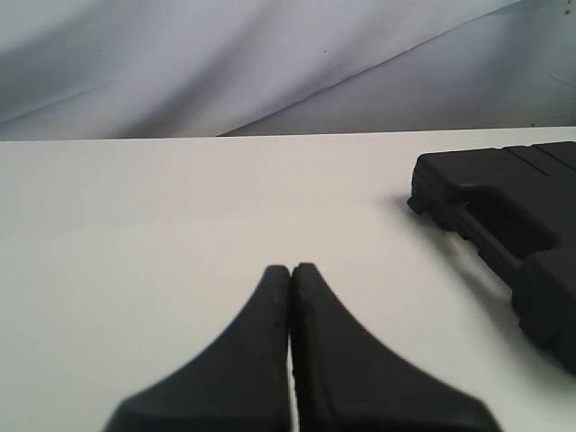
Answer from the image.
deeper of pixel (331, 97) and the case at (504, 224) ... pixel (331, 97)
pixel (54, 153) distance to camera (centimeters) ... 63
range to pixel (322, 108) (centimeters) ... 96
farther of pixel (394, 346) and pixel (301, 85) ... pixel (301, 85)
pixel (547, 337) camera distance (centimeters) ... 33
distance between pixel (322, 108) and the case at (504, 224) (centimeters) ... 59
